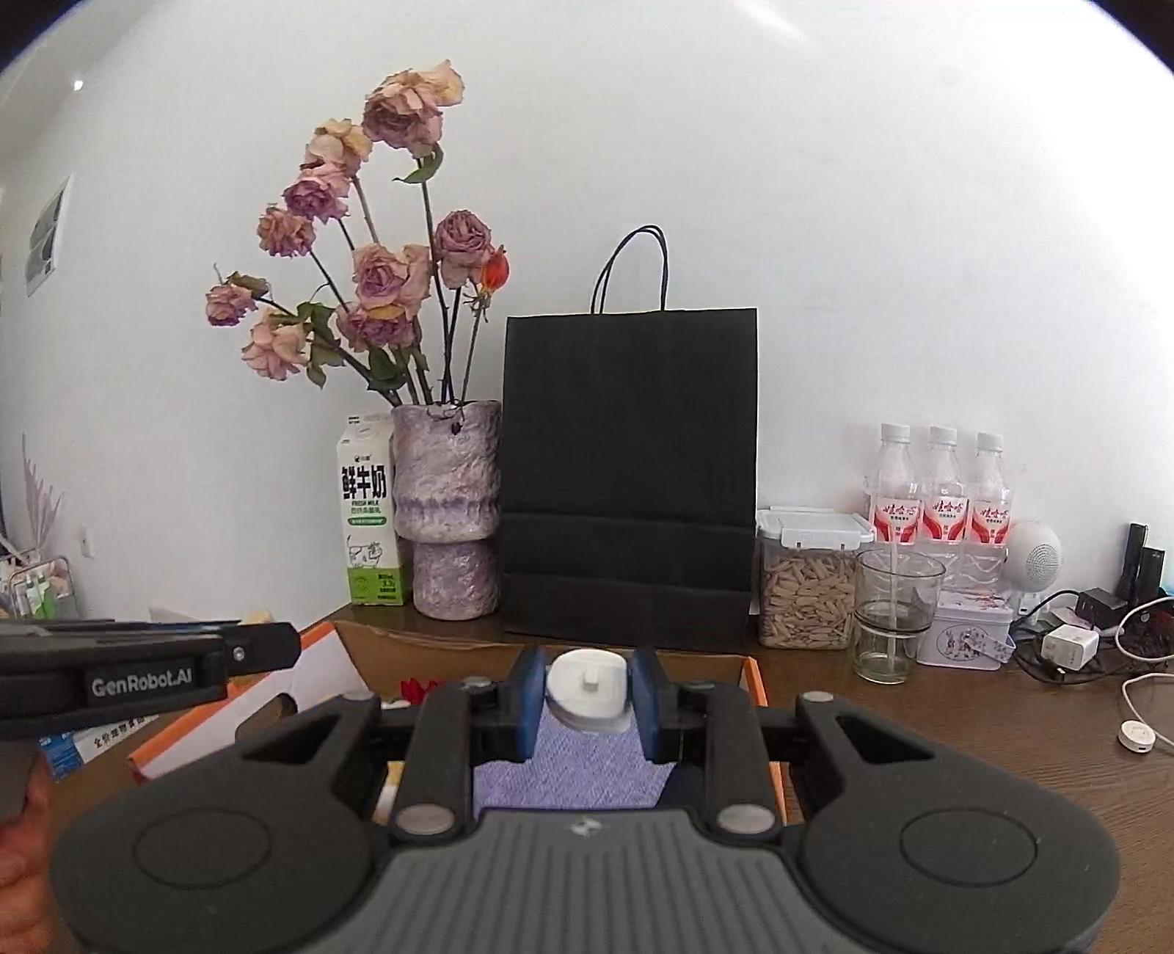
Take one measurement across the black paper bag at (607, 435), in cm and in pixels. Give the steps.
Real size ≈ 25.1 cm
Edge pixels: (502, 431), (756, 441)
Size in pixels = sqrt((756 - 502)^2 + (441 - 431)^2) = 254 px
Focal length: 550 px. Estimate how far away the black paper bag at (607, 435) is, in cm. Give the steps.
Depth = focal length * real size / size in pixels = 550 * 25.1 / 254 = 54.4 cm
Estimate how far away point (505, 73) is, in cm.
54.5
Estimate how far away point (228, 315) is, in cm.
51.2
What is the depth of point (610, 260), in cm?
53.4
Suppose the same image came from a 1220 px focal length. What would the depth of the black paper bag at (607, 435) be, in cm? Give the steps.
Depth = focal length * real size / size in pixels = 1220 * 25.1 / 254 = 120.6 cm
